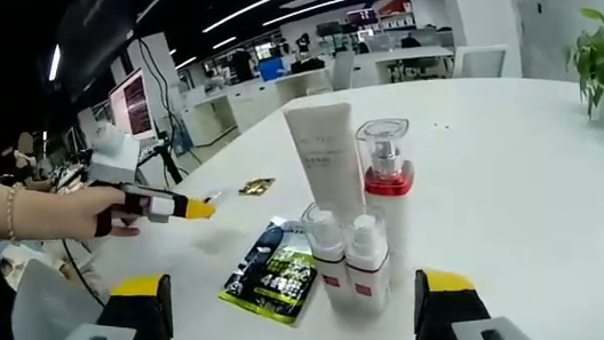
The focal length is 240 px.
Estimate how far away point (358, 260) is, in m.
0.165
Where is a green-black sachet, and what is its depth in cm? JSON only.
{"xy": [270, 276], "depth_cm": 28.4}
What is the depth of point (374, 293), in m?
0.175
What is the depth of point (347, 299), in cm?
20.3
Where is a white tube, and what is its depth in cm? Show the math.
Location: (326, 160)
Endpoints: (303, 168), (359, 159)
Apparent size = sqrt((359 - 303)^2 + (168 - 159)^2) = 57 px
Physical size ≈ 5.1 cm
Depth = focal length * physical size / apparent size = 240 * 5.1 / 57 = 21.5 cm
